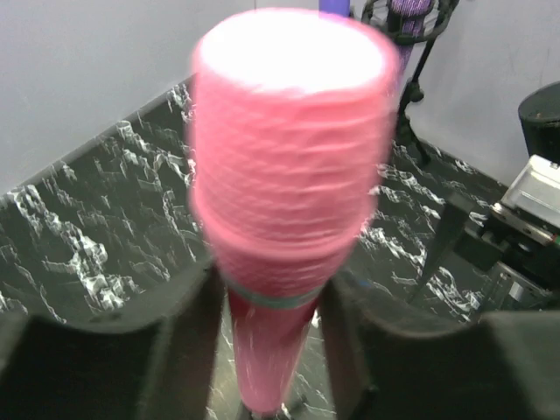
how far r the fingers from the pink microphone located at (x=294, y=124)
9.5 centimetres
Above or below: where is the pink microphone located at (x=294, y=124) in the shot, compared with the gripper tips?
above
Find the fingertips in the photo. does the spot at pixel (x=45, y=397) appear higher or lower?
lower
